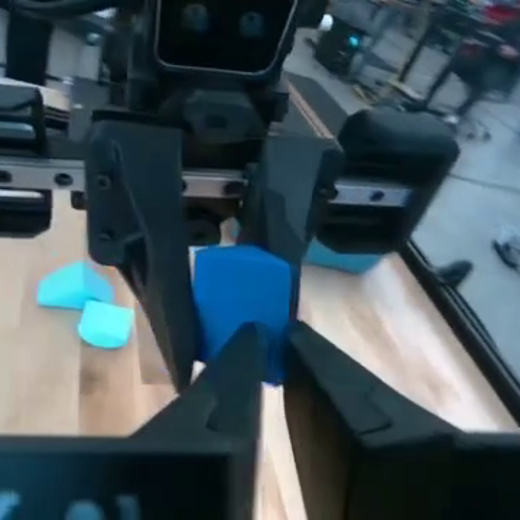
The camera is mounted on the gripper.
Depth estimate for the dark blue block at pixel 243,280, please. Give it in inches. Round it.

4in

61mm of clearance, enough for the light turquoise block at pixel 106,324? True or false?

True

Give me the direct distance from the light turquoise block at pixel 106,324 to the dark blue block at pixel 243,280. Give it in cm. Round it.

25cm

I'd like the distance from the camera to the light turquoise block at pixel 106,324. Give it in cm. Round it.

35cm

